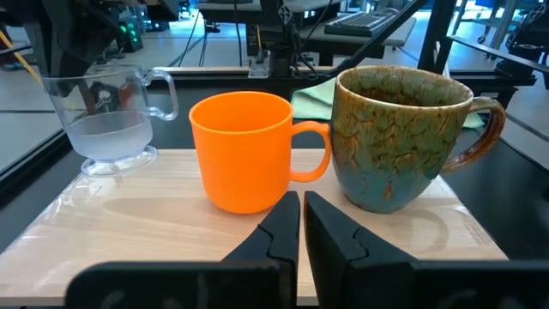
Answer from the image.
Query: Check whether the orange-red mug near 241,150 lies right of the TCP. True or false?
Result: False.
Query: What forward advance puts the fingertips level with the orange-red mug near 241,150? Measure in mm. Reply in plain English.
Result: To be level with the orange-red mug near 241,150, the gripper must still advance 94 mm.
